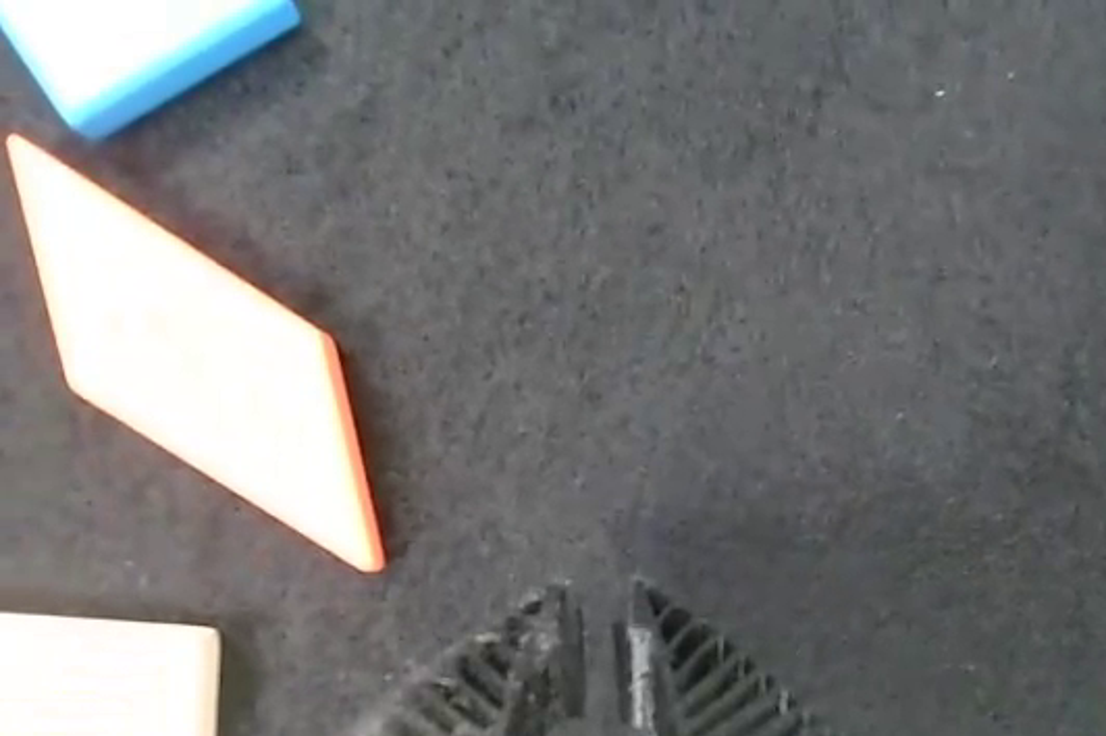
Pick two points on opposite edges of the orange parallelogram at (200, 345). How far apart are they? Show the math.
Real size ≈ 2.6 cm
Edge pixels: (144, 433), (242, 281)
Size in pixels = √((242 − 144)² + (433 − 281)²) = 181 px
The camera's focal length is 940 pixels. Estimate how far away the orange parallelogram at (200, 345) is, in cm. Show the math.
Distance from the camera = focal length × real size ÷ size in pixels = 940 × 2.6 ÷ 181 = 13.5 cm
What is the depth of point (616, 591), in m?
0.149
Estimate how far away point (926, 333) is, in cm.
15.0
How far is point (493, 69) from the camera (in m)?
0.142
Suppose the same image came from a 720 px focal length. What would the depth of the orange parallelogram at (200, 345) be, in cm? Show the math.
Distance from the camera = focal length × real size ÷ size in pixels = 720 × 2.6 ÷ 181 = 10.3 cm
